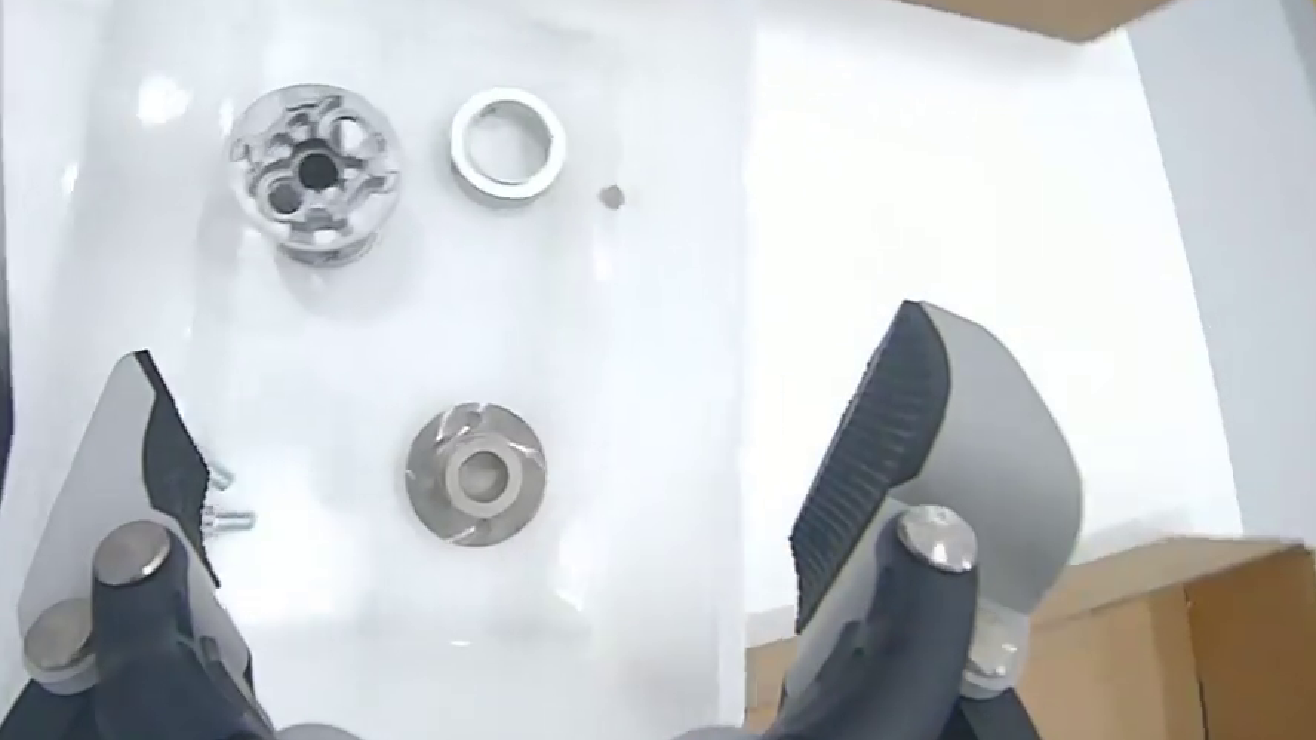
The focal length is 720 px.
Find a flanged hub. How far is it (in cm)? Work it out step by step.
Location: (479, 479)
Endpoints: (475, 404), (475, 547)
Apparent size = 547 − 404 = 143 px
Actual size ≈ 5.4 cm
Distance from the camera = focal length × actual size ÷ apparent size = 720 × 5.4 ÷ 143 = 27.2 cm
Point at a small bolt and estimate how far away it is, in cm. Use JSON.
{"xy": [227, 519], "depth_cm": 25.5}
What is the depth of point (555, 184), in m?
0.31
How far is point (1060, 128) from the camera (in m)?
0.39
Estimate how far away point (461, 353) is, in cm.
28.7
